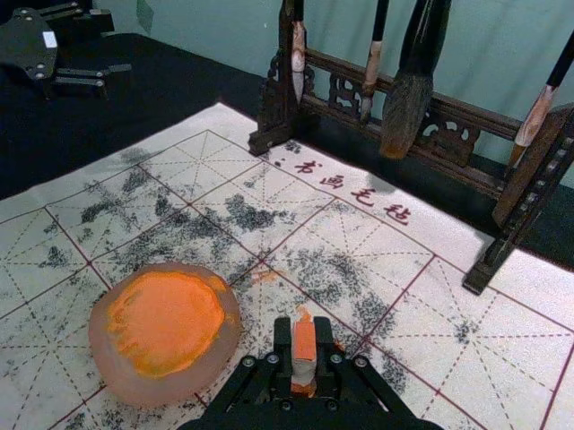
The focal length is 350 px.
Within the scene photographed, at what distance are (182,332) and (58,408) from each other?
0.083 meters

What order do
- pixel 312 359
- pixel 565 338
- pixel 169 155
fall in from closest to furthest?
pixel 312 359, pixel 565 338, pixel 169 155

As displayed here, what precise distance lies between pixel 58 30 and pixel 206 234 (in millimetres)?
231

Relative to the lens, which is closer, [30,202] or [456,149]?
[456,149]

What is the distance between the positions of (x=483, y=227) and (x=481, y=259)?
0.061m

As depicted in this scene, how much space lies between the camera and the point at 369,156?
0.382 m

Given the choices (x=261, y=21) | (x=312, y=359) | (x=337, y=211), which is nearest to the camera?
(x=312, y=359)

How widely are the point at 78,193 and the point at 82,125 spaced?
0.145 m

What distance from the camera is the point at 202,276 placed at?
25.5 centimetres

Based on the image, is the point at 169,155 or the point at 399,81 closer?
the point at 399,81

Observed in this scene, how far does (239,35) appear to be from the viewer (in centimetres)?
54.9

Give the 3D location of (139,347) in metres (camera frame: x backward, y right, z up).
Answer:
(-0.218, -0.090, -0.082)

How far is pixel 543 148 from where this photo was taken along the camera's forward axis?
217 mm

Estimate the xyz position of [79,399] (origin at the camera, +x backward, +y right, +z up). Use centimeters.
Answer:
(-21.3, -12.5, -11.2)

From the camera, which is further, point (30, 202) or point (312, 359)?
point (30, 202)

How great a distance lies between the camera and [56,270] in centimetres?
28.3

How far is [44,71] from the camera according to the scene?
276 mm

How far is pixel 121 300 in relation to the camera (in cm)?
24.2

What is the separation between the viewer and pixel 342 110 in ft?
1.106

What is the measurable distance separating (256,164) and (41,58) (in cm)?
20.6

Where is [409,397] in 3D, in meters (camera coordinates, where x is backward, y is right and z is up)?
(-0.206, 0.073, -0.107)

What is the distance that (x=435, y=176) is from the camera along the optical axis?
0.353 metres

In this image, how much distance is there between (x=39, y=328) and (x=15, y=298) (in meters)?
0.040
